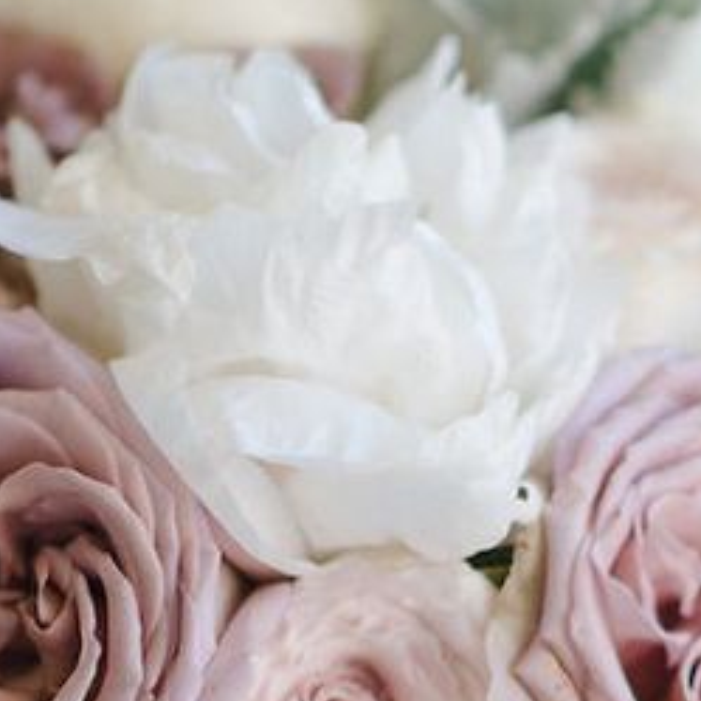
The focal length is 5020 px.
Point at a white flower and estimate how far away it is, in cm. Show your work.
Pixel: (319, 294)
Edges: (21, 144), (561, 412)
Span in the image = √((561 - 21)² + (412 - 144)²) = 603 px
Real span ≈ 7.5 cm
Distance = focal length · real span / span in the image = 5020 · 7.5 / 603 = 62.4 cm
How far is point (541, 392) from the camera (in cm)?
63.1
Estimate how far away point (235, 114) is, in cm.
63.1
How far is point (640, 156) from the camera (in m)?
0.68
